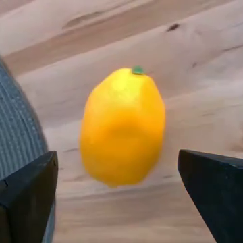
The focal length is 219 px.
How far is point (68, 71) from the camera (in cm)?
15.6
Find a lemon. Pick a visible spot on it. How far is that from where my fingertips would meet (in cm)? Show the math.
Where the fingertips would meet: pixel (120, 159), depth ≈ 10.9 cm
Lemon: pixel (123, 125), depth ≈ 10.6 cm
Ahead = object depth - fingertip depth = 10.6 - 10.9 = -0.3 cm
Right of the fingertips ≈ 0.1 cm
Down from the fingertips ≈ -1.7 cm
Distance = √(ahead² + right² + down²) = √((-0.3)² + 0.1² + (-1.7)²) = 1.7 cm
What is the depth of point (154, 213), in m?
0.166
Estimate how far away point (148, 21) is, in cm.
13.9
